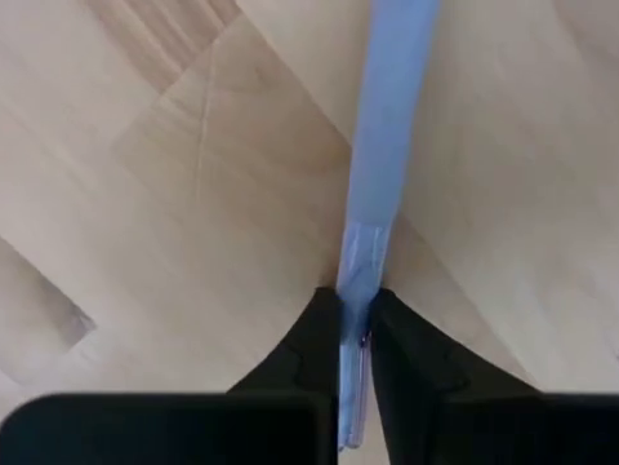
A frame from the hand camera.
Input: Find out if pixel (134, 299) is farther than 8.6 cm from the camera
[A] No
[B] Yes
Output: [B] Yes
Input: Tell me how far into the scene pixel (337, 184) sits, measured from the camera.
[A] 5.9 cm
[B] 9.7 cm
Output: [B] 9.7 cm
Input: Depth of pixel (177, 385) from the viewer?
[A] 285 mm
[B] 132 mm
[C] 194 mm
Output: [B] 132 mm
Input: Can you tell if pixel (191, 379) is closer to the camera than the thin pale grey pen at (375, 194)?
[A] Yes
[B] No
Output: [B] No
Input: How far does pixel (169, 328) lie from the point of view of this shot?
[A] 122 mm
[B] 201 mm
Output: [A] 122 mm
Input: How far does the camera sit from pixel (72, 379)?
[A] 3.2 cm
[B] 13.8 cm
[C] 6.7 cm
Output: [B] 13.8 cm
